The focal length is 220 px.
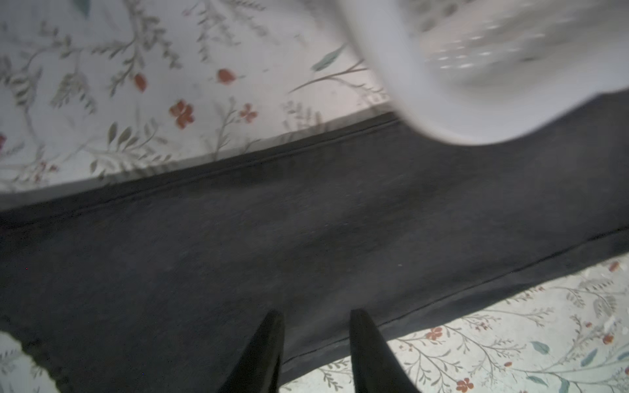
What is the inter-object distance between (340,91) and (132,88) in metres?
0.142

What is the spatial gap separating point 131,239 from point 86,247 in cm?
3.4

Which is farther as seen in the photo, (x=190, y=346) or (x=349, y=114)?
(x=190, y=346)

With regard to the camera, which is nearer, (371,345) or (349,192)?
(371,345)

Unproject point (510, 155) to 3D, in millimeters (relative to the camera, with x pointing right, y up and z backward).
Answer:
(150, 29, -168)

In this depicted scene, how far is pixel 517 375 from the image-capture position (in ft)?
0.742

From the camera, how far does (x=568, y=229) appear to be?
18.8 centimetres

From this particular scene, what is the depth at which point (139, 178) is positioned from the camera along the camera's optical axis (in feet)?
0.529

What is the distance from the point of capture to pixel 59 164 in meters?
0.156

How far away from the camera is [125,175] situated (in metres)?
0.160

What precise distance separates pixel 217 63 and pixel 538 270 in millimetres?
309

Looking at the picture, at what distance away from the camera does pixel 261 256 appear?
0.176 metres

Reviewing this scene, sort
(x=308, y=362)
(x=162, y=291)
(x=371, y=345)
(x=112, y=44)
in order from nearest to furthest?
1. (x=371, y=345)
2. (x=112, y=44)
3. (x=162, y=291)
4. (x=308, y=362)

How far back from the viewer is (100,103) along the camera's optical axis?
150mm

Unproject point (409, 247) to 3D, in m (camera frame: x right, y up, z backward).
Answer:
(0.078, -0.040, -0.180)

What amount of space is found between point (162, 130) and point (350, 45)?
14.3cm

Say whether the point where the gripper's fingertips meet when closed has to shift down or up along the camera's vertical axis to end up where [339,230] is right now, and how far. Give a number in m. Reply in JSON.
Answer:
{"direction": "up", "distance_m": 0.025}

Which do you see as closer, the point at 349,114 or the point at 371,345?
the point at 371,345

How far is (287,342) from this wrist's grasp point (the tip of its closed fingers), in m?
0.126

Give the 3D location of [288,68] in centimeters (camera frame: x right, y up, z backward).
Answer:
(-1.8, 8.3, -15.2)

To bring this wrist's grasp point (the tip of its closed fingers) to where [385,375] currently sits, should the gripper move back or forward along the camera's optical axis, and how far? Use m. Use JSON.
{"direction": "back", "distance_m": 0.035}

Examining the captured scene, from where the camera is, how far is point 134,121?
153 millimetres

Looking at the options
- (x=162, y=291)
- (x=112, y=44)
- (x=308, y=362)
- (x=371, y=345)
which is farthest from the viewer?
(x=308, y=362)

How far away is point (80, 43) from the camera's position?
0.464 ft

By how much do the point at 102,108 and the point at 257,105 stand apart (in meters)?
0.105

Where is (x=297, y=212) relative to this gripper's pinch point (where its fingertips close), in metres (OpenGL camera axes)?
(-0.013, 0.039, -0.076)

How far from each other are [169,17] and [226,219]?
0.429 ft
